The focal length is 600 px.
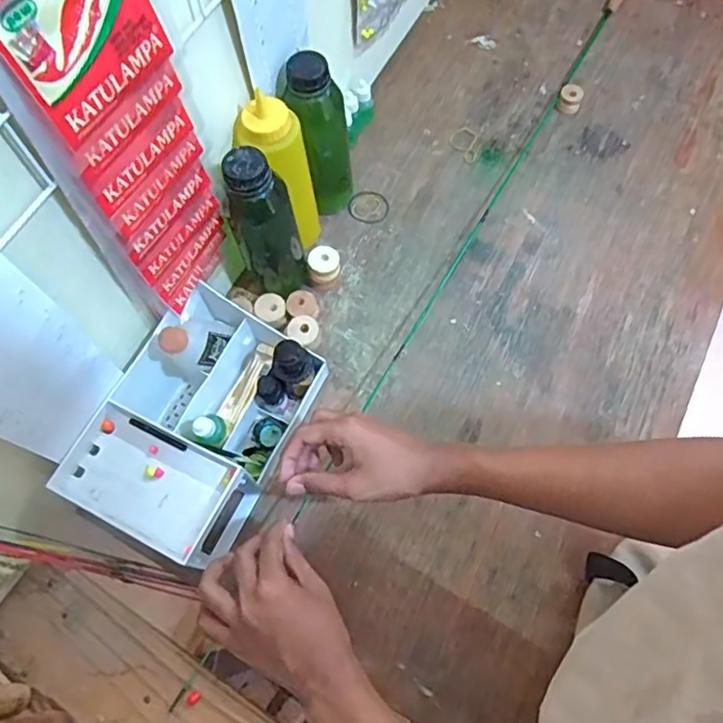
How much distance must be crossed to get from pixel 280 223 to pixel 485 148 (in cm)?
31.9

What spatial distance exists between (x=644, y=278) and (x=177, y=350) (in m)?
0.508

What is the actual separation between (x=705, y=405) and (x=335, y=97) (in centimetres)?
142.1

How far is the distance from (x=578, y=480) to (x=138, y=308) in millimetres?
409

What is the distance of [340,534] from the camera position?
0.581 meters

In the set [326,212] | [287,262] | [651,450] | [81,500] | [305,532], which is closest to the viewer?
[651,450]

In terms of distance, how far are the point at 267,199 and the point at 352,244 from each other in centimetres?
17.4

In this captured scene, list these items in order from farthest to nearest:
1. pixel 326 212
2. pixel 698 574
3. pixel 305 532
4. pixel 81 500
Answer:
pixel 326 212, pixel 305 532, pixel 81 500, pixel 698 574

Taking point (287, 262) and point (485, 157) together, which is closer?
point (287, 262)

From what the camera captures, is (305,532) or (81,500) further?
(305,532)

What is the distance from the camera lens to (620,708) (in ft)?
1.049

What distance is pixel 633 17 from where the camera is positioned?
0.827 metres

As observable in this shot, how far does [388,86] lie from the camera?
2.654 feet

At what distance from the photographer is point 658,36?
0.809 meters

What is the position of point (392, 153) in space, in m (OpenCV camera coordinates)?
(0.040, -0.262, 0.760)

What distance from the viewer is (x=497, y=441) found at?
612 mm

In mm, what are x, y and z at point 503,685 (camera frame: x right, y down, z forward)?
(123, 280, 522)

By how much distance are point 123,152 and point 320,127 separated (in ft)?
0.841

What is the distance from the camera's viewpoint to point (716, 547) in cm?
31.6

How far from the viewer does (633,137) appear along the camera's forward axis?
0.754 metres

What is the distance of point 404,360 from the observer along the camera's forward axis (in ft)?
2.123

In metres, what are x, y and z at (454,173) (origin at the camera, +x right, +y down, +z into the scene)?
(0.114, -0.233, 0.745)

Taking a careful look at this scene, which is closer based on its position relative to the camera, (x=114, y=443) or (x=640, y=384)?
(x=114, y=443)
